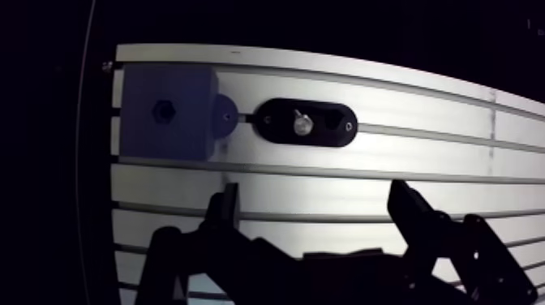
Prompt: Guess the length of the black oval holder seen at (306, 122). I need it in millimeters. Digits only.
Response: 107

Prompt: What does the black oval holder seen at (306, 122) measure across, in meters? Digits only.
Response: 0.045

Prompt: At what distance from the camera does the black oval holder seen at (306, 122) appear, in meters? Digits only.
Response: 0.263

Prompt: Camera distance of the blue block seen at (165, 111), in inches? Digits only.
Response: 9.4

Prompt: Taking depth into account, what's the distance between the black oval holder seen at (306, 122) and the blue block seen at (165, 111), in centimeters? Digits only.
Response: 11.8

